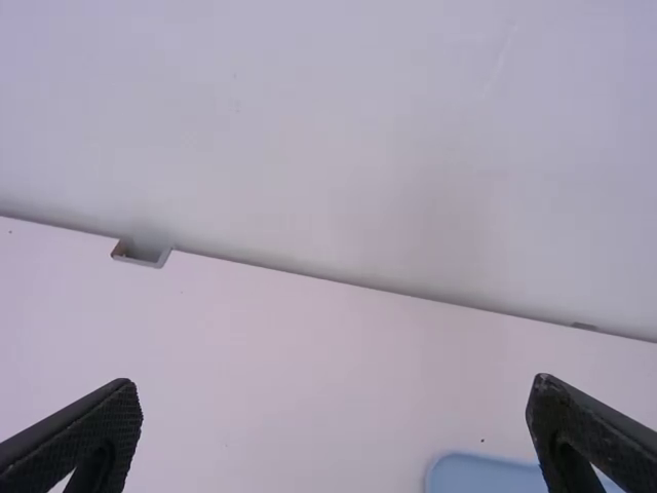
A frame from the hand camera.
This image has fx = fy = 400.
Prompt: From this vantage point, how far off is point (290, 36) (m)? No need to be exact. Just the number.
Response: 0.33

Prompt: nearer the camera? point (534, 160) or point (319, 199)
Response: point (534, 160)

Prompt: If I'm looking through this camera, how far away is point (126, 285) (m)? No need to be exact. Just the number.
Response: 0.46

